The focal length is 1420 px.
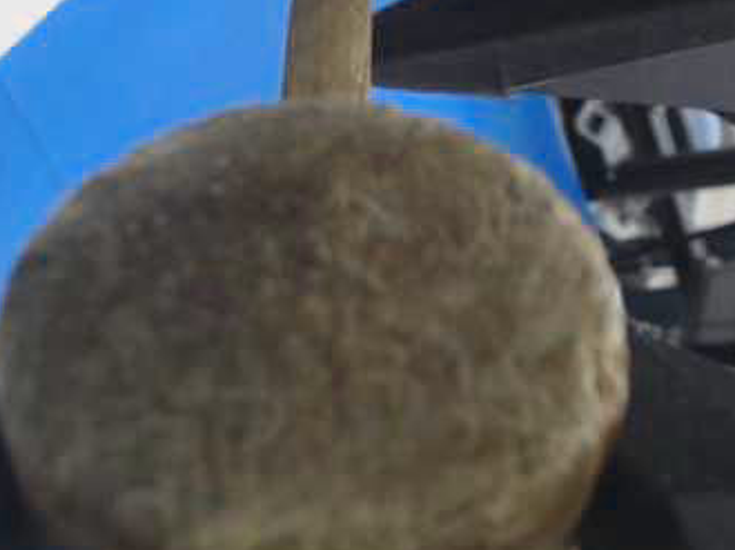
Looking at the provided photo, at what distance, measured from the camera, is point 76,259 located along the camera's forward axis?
9.9 centimetres

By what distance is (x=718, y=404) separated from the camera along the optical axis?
11.8cm

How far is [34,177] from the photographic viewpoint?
0.414 meters

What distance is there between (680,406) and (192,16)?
0.407 meters

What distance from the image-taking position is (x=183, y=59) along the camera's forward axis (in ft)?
1.602

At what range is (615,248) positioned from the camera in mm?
854

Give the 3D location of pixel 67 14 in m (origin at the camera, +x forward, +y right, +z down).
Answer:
(0.434, -0.093, -0.081)

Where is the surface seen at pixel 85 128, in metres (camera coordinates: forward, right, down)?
(0.437, -0.088, -0.046)

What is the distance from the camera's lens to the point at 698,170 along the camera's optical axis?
2.677 ft

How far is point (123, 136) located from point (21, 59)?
0.167 ft

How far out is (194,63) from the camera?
49.4cm

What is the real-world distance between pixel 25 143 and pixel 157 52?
78 millimetres

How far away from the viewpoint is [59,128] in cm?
42.5

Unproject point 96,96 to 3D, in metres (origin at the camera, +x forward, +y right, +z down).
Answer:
(0.444, -0.085, -0.056)

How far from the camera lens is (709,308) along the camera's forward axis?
894 mm
